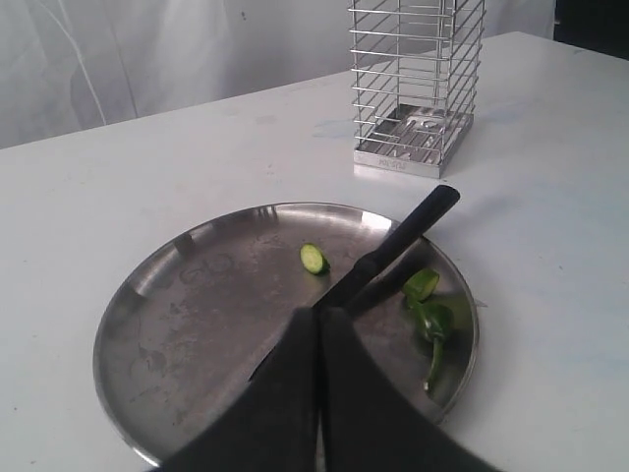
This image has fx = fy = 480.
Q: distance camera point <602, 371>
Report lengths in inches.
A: ~11.5 inches.
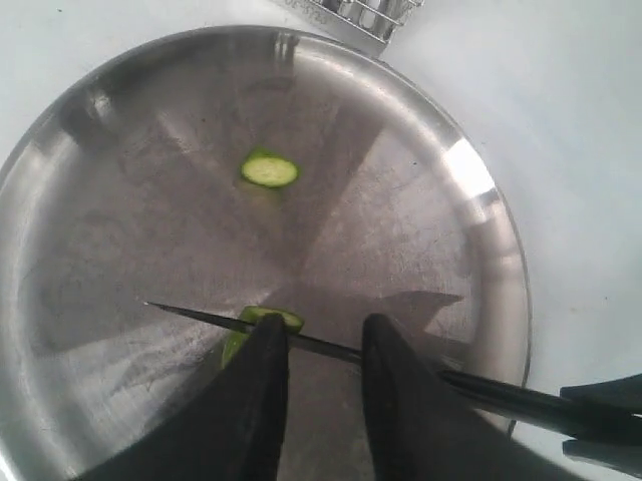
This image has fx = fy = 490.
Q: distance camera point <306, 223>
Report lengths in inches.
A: ~9.7 inches.
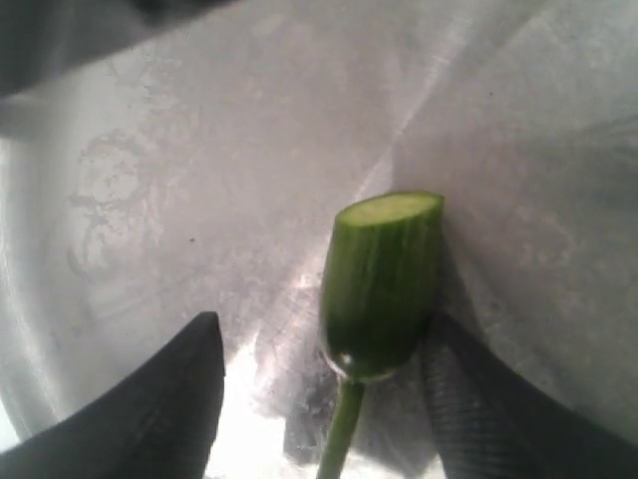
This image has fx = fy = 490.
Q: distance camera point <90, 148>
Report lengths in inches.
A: ~6.2 inches.
